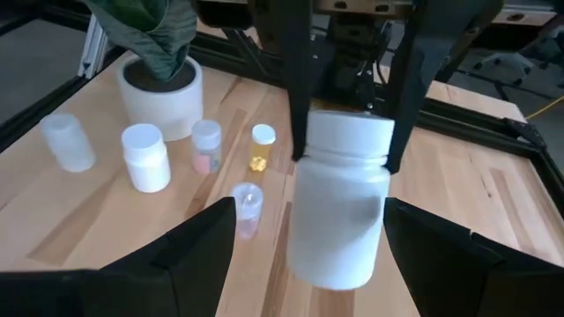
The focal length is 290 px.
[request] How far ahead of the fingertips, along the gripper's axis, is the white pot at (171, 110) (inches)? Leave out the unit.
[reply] 9.1
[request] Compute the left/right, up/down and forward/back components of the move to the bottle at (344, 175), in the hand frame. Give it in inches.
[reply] right: 0.4, then up: 0.4, then forward: 0.2
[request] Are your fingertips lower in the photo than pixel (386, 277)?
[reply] no
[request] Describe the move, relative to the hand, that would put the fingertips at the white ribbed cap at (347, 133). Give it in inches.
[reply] right: 0.5, then up: 1.0, then forward: 0.4
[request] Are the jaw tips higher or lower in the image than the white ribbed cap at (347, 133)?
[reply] lower
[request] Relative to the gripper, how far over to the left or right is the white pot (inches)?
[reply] left: 5.7
